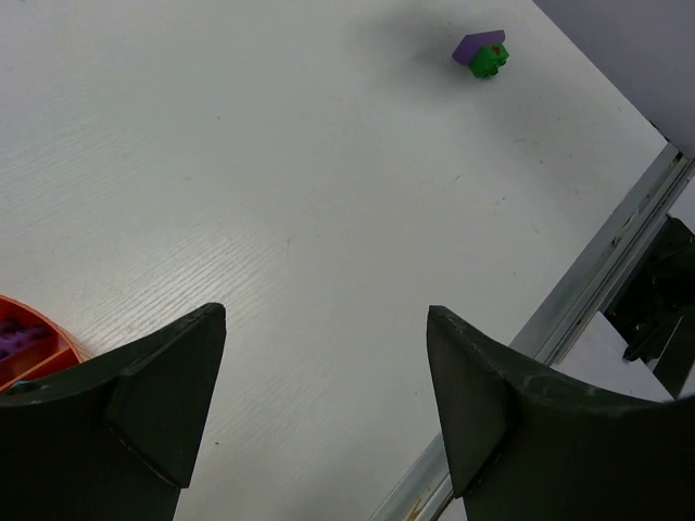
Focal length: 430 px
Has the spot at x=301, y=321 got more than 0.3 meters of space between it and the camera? Yep
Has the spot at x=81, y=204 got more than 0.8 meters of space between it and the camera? Nope
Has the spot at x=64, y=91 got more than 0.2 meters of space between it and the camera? Yep
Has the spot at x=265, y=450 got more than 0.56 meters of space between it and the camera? Nope
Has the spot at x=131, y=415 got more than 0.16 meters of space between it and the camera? Nope
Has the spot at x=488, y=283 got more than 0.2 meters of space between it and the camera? Yep
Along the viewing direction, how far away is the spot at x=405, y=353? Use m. 0.375 meters
